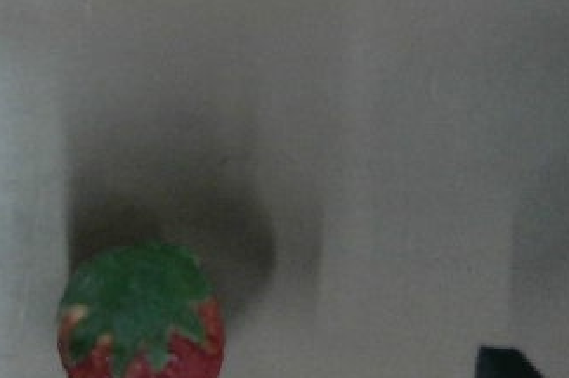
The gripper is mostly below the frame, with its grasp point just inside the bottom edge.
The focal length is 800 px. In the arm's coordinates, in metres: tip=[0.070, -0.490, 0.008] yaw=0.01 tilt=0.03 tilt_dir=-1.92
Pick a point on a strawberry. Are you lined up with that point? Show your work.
Strawberry: pixel (139, 333)
Spot straight below the gripper: (222, 347)
Gap right in the picture ~ -0.017 m
Gap up in the picture ~ 0.015 m
Picture right, in the arm's axes = (cos(yaw), sin(yaw)) = (cos(0.01), sin(0.01)) = (1.000, 0.010)
Picture up, in the arm's axes = (-sin(yaw), cos(yaw)) = (-0.010, 1.000)
Move = gap right * picture right + gap up * picture up = -0.017 * (1.000, 0.010) + 0.015 * (-0.010, 1.000) = (-0.017, 0.015) m
Target = tip + move = (0.070, -0.490) + (-0.017, 0.015) = (0.053, -0.475) m
Distance to move = sqrt((-0.017)**2 + 0.015**2) = 0.023 m
Lined up (within 0.02 m)? 0.023 >= 0.02, so no
